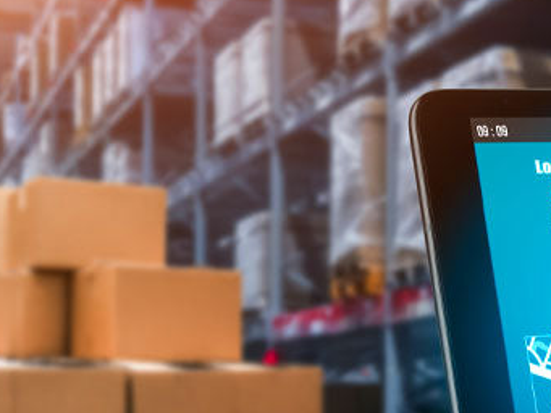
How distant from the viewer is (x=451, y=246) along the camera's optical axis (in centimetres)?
81

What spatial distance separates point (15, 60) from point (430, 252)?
16872 mm

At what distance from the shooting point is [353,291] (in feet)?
16.4

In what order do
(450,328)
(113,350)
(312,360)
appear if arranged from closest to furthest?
(450,328), (113,350), (312,360)

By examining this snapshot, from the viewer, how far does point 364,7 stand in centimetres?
500

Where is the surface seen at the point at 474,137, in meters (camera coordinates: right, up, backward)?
(0.14, 0.05, -0.85)

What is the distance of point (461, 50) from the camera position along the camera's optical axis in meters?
4.98

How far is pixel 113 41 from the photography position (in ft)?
30.2

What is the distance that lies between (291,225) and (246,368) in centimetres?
311

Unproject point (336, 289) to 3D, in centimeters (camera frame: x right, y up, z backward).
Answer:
(26, -35, -513)

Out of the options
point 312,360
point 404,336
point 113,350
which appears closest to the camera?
point 113,350

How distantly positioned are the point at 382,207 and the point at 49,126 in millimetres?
8396

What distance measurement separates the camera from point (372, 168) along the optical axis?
483 cm

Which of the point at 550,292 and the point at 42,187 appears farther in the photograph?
the point at 42,187

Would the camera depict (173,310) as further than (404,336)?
No

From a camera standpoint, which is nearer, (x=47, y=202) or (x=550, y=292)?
(x=550, y=292)

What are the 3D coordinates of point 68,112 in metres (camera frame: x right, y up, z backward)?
(-2.04, 0.93, -12.83)

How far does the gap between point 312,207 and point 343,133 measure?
292 cm

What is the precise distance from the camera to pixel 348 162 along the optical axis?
4950 mm

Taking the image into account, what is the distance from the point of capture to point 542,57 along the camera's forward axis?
12.9 ft

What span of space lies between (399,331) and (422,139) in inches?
169

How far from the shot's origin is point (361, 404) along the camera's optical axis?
23.1 feet

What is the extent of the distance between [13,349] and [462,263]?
12.3 ft
